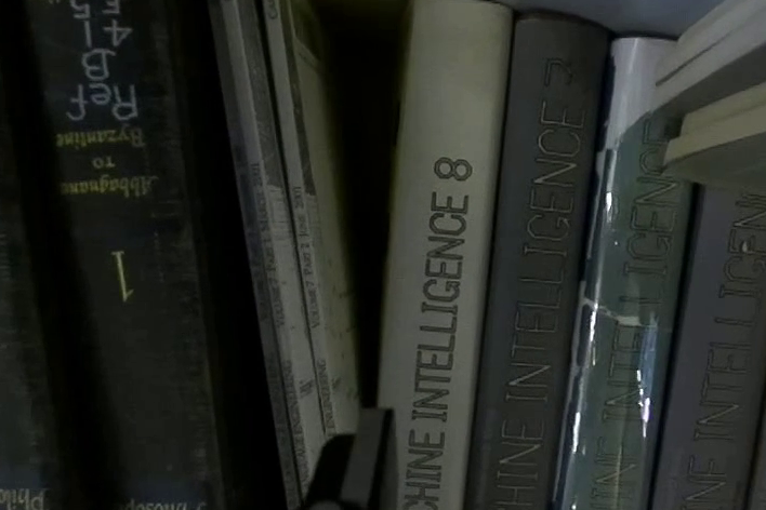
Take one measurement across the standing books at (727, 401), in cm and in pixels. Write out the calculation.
Actual span ≈ 4.1 cm
Endpoints: (671, 393), (761, 407)
Span in pixels = √((761 − 671)² + (407 − 393)²) = 91 px
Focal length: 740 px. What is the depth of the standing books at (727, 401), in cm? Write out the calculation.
Depth = focal length × actual span ÷ span in pixels = 740 × 4.1 ÷ 91 = 33.3 cm
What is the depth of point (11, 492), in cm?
23.3
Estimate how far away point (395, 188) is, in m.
0.308
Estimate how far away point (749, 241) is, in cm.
30.6
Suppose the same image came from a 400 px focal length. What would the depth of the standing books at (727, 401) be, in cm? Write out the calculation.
Depth = focal length × actual span ÷ span in pixels = 400 × 4.1 ÷ 91 = 18.0 cm
